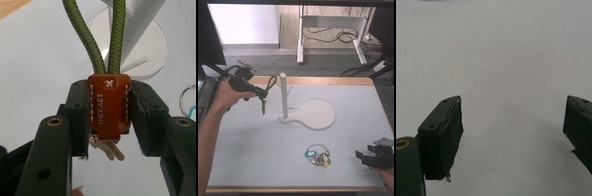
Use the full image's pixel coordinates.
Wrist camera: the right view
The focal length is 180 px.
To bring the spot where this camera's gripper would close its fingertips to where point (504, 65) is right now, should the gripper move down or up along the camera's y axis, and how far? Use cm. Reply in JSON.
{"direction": "up", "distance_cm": 3.4}

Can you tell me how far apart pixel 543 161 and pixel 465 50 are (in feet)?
0.373

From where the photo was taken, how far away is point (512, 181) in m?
0.110

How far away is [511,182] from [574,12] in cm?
16.1

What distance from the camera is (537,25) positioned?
0.166 metres

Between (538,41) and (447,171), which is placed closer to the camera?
(447,171)

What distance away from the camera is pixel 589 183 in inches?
4.10

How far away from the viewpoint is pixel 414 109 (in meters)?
0.141

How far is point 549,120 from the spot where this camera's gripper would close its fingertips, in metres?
0.031

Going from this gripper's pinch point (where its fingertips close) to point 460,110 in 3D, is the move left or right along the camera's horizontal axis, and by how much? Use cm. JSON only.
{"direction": "left", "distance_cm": 2.8}

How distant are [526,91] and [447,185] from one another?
84 millimetres

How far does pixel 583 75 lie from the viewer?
0.136 meters

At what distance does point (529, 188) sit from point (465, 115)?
0.216 ft

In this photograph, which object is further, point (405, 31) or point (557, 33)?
point (405, 31)

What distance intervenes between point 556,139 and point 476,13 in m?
0.146

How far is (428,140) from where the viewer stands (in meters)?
0.063

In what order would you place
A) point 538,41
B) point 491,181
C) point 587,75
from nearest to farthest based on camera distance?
1. point 491,181
2. point 587,75
3. point 538,41

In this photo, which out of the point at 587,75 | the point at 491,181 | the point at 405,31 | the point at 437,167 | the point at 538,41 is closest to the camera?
the point at 437,167

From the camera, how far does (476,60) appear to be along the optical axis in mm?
156

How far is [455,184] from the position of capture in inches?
4.44

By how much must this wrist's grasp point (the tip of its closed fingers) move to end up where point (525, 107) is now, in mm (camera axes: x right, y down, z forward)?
(12, 1, 19)

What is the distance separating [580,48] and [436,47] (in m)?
0.129

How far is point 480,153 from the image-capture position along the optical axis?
120 millimetres

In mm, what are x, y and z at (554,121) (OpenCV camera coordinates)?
(43, 16, 123)

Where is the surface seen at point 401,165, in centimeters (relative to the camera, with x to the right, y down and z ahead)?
(-2.8, 2.0, 5.4)

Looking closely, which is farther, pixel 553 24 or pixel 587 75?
pixel 553 24

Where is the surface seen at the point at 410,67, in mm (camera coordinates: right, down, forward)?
(-76, -28, 162)
